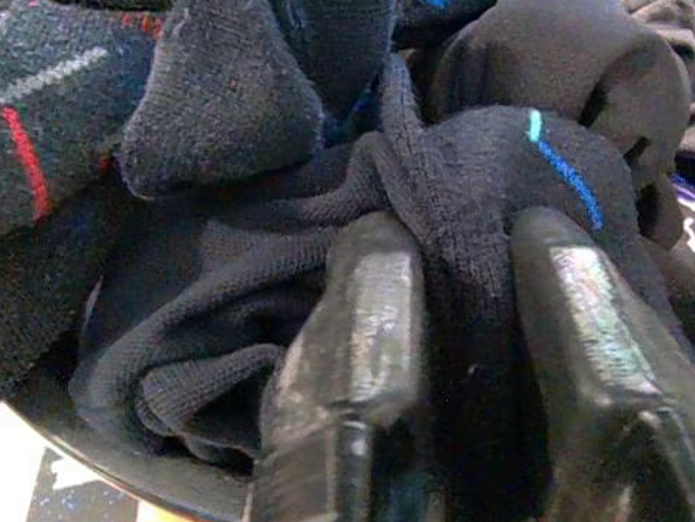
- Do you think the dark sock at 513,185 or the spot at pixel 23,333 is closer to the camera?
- the dark sock at 513,185
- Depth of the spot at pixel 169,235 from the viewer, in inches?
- 5 in
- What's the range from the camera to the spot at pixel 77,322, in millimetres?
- 145 mm
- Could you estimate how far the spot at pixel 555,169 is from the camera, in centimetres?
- 11 cm
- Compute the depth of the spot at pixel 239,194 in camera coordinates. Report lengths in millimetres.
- 122 mm
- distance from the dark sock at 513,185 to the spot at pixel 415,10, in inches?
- 3 in
